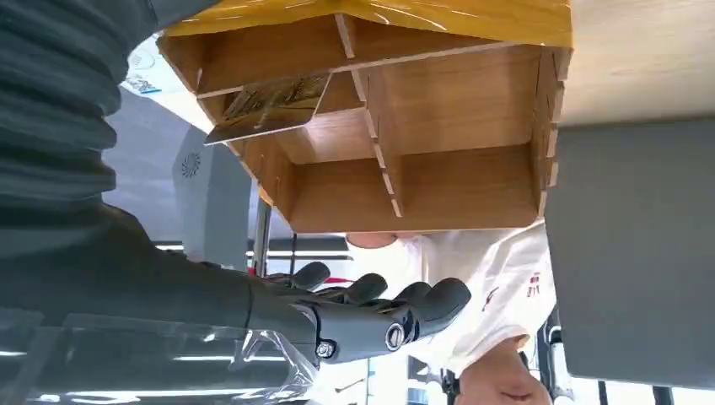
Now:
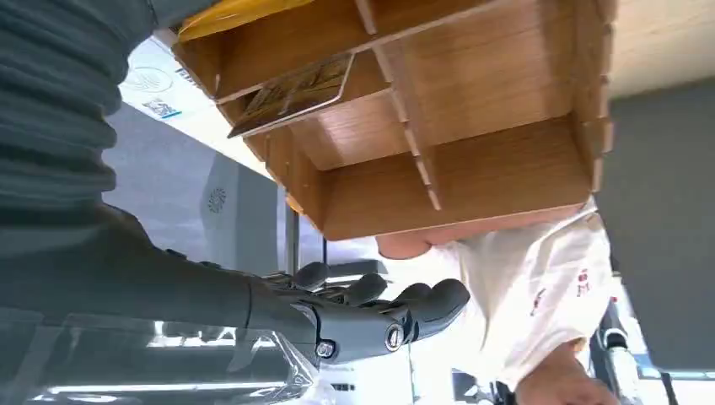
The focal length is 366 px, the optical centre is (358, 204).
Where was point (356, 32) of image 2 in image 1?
[336, 53]
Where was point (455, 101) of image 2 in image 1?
[426, 119]
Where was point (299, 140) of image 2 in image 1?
[276, 135]
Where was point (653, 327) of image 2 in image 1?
[574, 339]
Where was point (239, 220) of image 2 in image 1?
[211, 188]
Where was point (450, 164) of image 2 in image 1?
[416, 174]
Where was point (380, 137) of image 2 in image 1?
[353, 141]
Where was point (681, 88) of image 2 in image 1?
[636, 124]
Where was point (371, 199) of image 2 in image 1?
[339, 198]
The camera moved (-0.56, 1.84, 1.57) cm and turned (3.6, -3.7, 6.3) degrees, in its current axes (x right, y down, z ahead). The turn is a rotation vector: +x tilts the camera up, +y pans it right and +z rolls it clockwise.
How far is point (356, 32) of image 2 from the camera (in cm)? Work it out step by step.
In image 1: (336, 53)
Lens distortion: small
Without the rotation = (336, 53) rotated by (-3.6, 3.7, -6.3) degrees = (345, 82)
Shift in y = 82 - 32 = 50 px
Pixels from centre = 82 - 204 = -122 px
Depth = (focal length * move down - pixels from centre * move ahead) / shift = (366 * 1.84 - (-122) * 1.57) / 50 = (673.44 - (-191.54)) / 50 = 864.98 / 50 = 17.3 cm
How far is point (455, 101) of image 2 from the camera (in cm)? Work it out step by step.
In image 1: (426, 119)
Lens distortion: small
Without the rotation = (426, 119) rotated by (-3.6, 3.7, -6.3) degrees = (441, 134)
Shift in y = 134 - 101 = 33 px
Pixels from centre = 134 - 204 = -70 px
Depth = (focal length * move down - pixels from centre * move ahead) / shift = (366 * 1.84 - (-70) * 1.57) / 33 = (673.44 - (-109.9)) / 33 = 783.34 / 33 = 23.7 cm
